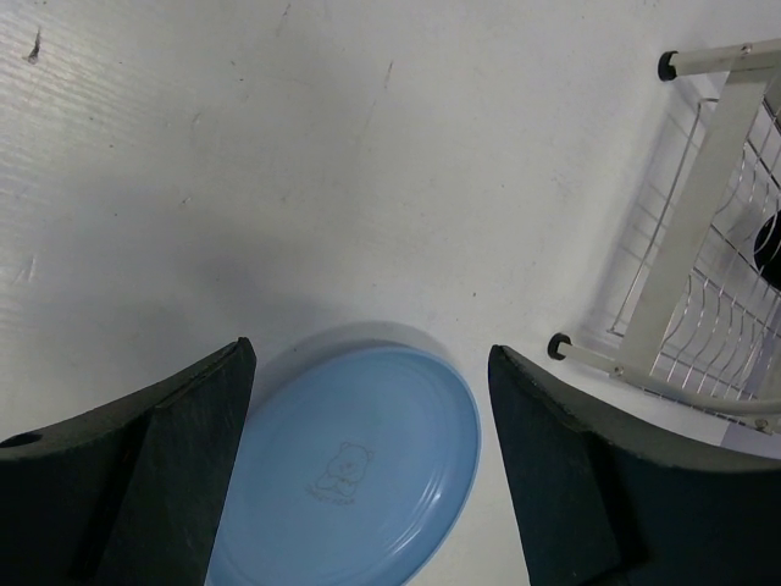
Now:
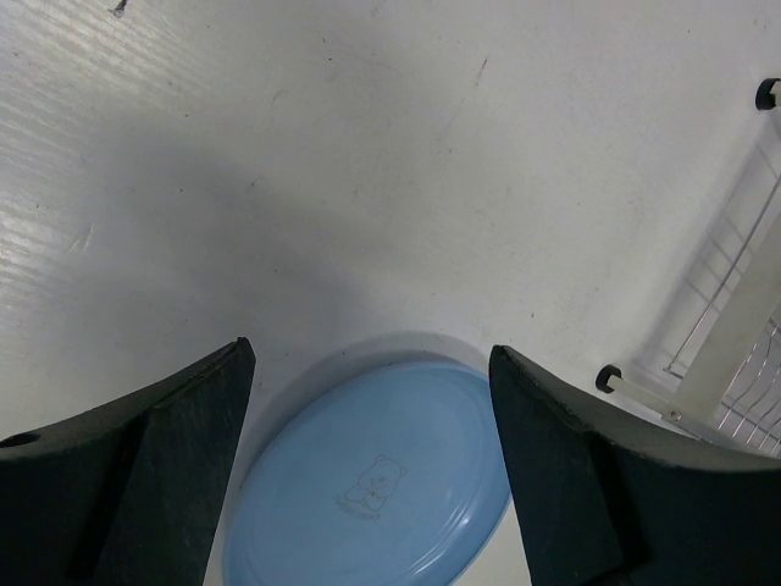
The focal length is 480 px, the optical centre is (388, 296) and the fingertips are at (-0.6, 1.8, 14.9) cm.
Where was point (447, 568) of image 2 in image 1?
[424, 544]
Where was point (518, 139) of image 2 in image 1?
[434, 133]
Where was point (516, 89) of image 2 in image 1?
[425, 87]
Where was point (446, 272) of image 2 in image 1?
[383, 264]
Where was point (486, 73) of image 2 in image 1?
[393, 76]
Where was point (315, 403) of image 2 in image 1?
[273, 397]
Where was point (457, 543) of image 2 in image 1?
[432, 519]
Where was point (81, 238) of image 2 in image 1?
[25, 269]
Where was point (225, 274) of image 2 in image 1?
[168, 286]
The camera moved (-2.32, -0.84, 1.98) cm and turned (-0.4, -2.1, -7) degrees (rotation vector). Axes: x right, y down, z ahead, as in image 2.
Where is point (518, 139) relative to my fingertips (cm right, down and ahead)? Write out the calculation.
In image 1: (434, 133)
Lens distortion: small
Corrected for the turn = (434, 133) rotated by (0.4, 2.1, 7) degrees = (472, 136)
Disparity in x = 472 - 518 = -46 px
Pixels from centre = 472 - 388 = 84 px
Depth = (focal length * move right - pixels from centre * move ahead) / disparity = (480 * (-2.32) - 84 * 1.98) / (-46) = (-1113.6 - 166.32) / (-46) = -1279.92 / (-46) = 27.8 cm
Right of the camera = (x - centre x) * depth / focal length = (518 - 388) * 27.8 / 480 = 7.5 cm
Down from the camera = (y - centre y) * depth / focal length = (139 - 296) * 27.8 / 480 = -9.1 cm
Offset = (right, down, depth) - fingertips = (7.5, -9.1, 27.8) - (-0.6, 1.8, 14.9) = (8.1, -10.9, 12.9) cm
Would the fingertips close on that exact spot? no
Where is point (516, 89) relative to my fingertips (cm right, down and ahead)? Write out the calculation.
In image 1: (425, 87)
Lens distortion: small
Corrected for the turn = (425, 87) rotated by (0.4, 2.1, 7) degrees = (468, 89)
Disparity in x = 468 - 516 = -48 px
Pixels from centre = 468 - 388 = 80 px
Depth = (focal length * move right - pixels from centre * move ahead) / disparity = (480 * (-2.32) - 80 * 1.98) / (-48) = (-1113.6 - 158.4) / (-48) = -1272 / (-48) = 26.5 cm
Right of the camera = (x - centre x) * depth / focal length = (516 - 388) * 26.5 / 480 = 7.1 cm
Down from the camera = (y - centre y) * depth / focal length = (89 - 296) * 26.5 / 480 = -11.4 cm
Offset = (right, down, depth) - fingertips = (7.1, -11.4, 26.5) - (-0.6, 1.8, 14.9) = (7.7, -13.2, 11.6) cm
Would the fingertips close on that exact spot? no
